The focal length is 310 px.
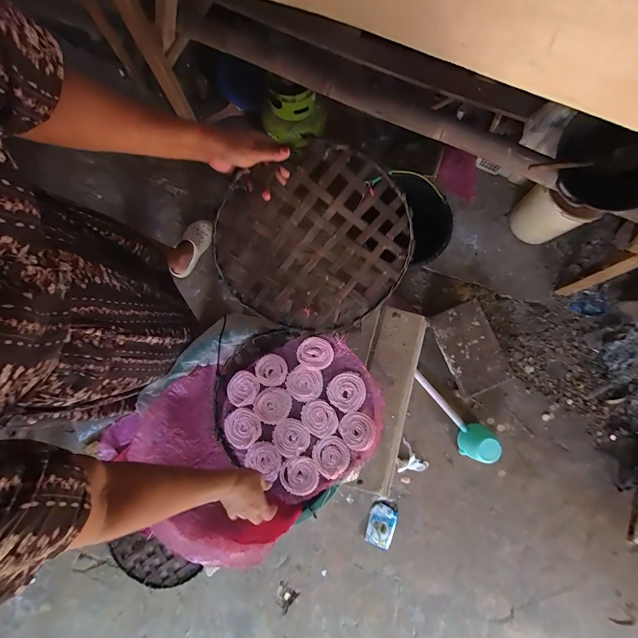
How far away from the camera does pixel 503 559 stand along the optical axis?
1120 mm

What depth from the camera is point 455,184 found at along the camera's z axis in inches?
54.19

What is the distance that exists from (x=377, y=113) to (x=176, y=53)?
729mm

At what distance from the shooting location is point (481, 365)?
112.3cm

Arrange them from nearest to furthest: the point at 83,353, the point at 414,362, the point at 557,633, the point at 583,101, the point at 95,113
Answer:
the point at 95,113
the point at 83,353
the point at 583,101
the point at 414,362
the point at 557,633

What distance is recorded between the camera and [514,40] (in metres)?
0.595

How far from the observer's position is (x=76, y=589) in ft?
3.627

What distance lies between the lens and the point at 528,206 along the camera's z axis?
46.29 inches

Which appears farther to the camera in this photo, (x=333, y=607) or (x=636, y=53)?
(x=333, y=607)

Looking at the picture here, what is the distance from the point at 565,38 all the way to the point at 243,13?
3.458 feet

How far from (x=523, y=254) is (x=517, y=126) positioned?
1.625ft

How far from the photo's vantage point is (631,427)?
121.3 centimetres

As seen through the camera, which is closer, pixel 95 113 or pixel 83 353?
pixel 95 113

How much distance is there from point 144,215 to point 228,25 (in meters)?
0.761

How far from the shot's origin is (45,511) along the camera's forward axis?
23.7 centimetres

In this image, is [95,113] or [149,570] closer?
[95,113]

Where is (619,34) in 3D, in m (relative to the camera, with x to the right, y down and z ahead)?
(0.488, -0.461, 0.509)

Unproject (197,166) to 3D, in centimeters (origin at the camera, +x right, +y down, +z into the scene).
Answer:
(-52.0, -65.2, 133.9)

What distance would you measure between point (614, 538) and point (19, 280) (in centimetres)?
176.9

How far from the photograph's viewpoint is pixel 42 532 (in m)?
0.237

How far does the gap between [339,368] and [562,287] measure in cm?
110.2

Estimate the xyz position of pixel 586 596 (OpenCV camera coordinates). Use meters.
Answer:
(0.931, 0.967, 1.093)

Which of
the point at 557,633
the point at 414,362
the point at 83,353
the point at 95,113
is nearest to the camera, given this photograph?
the point at 95,113
